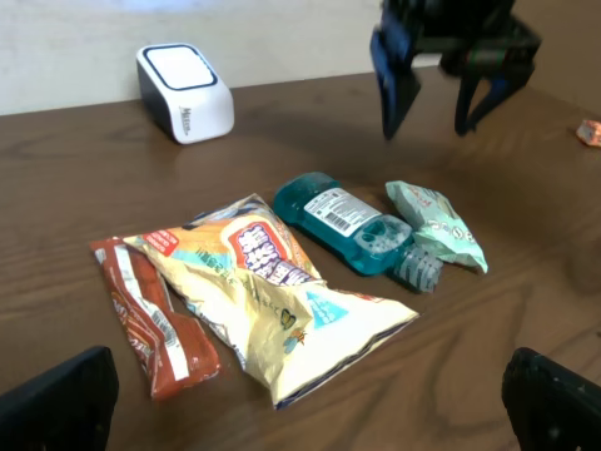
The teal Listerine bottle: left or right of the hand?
right
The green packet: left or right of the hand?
right
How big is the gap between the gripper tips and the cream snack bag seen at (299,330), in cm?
15.2
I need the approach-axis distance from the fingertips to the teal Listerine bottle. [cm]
25.5
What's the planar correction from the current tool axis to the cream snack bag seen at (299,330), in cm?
left: 0.4 and down: 9.1
